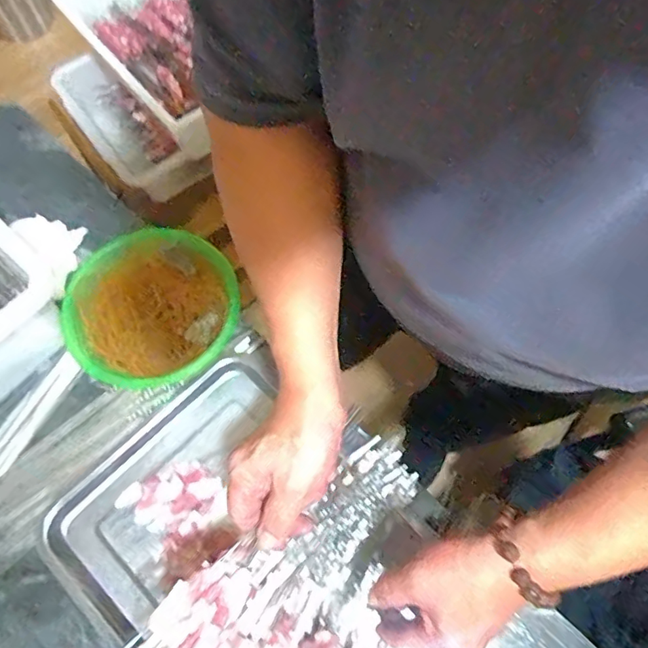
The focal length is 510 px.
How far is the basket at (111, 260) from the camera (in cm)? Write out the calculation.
Endpoints: (60, 310), (241, 310)
True size: about 20.0 cm
Size in pixels = 241 - 60 = 181 px
Distance = focal length * true size / size in pixels = 510 * 20.0 / 181 = 56.4 cm
